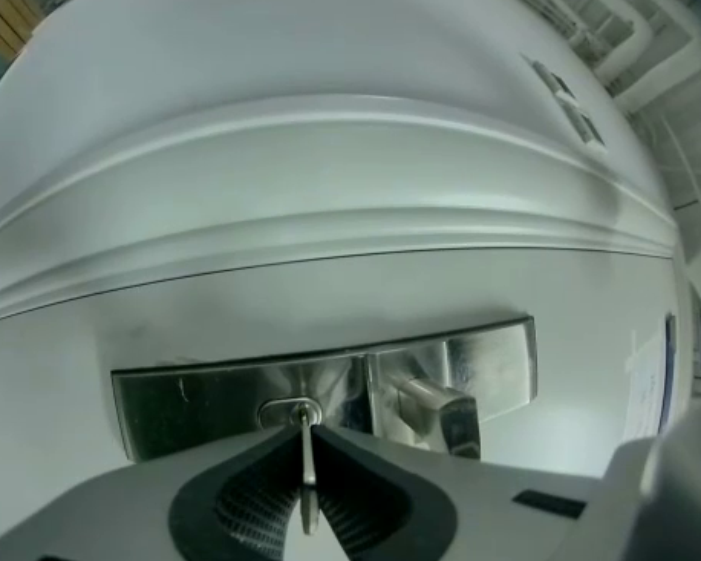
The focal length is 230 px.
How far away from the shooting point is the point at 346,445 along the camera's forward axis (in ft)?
0.250

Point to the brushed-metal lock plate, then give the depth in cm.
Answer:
[189, 403], 10.1 cm

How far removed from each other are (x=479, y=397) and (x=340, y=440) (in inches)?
4.77

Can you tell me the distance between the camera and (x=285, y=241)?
14.5 cm

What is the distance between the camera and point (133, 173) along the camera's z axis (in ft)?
0.375

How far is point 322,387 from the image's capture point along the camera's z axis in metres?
0.124

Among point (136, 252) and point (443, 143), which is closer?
point (136, 252)

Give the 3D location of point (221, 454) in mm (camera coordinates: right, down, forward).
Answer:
(-43, 61, 58)

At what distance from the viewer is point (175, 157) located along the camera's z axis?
12.2cm

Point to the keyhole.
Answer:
[305, 413]

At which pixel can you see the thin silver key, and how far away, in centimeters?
(305, 446), 8.7 centimeters

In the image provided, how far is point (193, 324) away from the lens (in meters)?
0.122

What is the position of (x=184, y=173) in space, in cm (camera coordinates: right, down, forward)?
(-10.6, -7.6, 12.5)

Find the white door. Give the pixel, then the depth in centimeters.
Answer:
(296, 186), 14.4 centimeters

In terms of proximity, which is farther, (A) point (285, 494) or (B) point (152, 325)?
(B) point (152, 325)

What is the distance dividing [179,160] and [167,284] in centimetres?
8.6

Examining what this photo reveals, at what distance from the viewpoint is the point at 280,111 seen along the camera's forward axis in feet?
0.453

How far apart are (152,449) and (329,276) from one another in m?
0.167

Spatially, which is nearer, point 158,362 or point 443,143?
point 158,362

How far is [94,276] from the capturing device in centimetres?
10.9

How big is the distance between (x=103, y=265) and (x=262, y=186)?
0.134 meters
